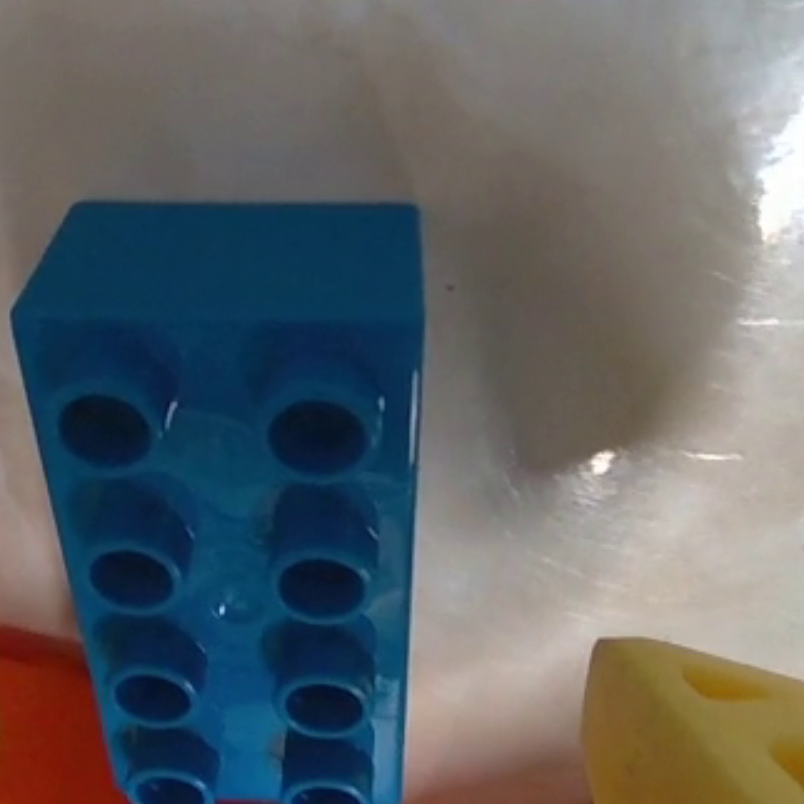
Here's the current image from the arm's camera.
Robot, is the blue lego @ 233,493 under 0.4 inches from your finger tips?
Nope
